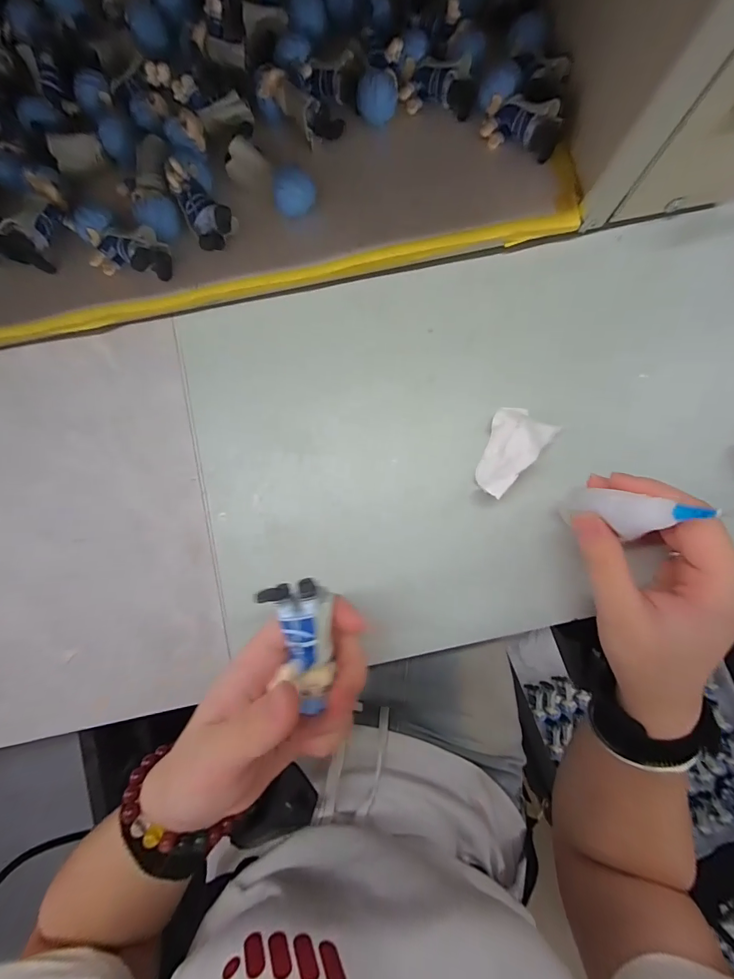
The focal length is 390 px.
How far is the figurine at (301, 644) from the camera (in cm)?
17.8
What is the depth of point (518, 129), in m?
0.241
